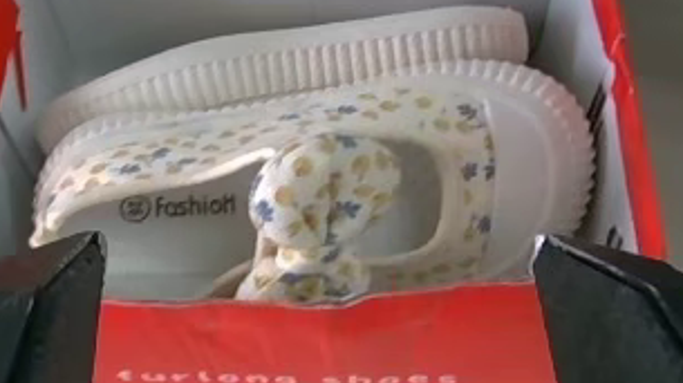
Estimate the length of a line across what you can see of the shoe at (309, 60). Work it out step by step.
Real size ≈ 15.6 cm
Edge pixels: (45, 110), (523, 20)
Apparent size = sqrt((523 - 45)^2 + (110 - 20)^2) = 486 px
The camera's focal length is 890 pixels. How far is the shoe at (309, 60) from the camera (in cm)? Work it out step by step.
Distance = focal length * real size / apparent size = 890 * 15.6 / 486 = 28.6 cm
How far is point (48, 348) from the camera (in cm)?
7.4
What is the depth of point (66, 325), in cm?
8.1
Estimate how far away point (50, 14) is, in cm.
32.2
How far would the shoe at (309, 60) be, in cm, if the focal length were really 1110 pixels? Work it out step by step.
Distance = focal length * real size / apparent size = 1110 * 15.6 / 486 = 35.6 cm
